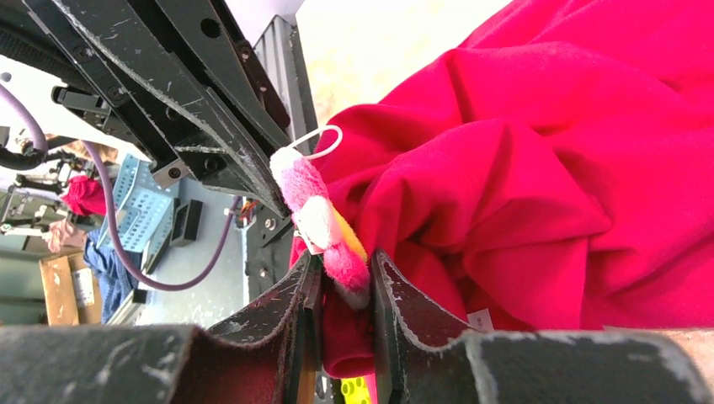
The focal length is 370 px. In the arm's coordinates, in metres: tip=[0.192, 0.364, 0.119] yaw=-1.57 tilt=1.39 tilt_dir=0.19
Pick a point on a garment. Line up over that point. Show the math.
Garment: pixel (521, 172)
Going straight down, the gripper lands at: (456, 286)
Offset right in the picture ≈ 0.058 m
Offset up in the picture ≈ 0.034 m
Picture right, in the arm's axes = (cos(yaw), sin(yaw)) = (cos(-1.57), sin(-1.57)) = (0.001, -1.000)
Picture up, in the arm's axes = (-sin(yaw), cos(yaw)) = (1.000, 0.001)
Move = offset right × picture right + offset up × picture up = 0.058 × (0.001, -1.000) + 0.034 × (1.000, 0.001) = (0.034, -0.058) m
New position = tip + move = (0.192, 0.364) + (0.034, -0.058) = (0.226, 0.306) m
Distance to move = √(0.034² + (-0.058)²) = 0.067 m
Lined up to begin with (within 0.02 m)? 0.067 ≥ 0.02, so no
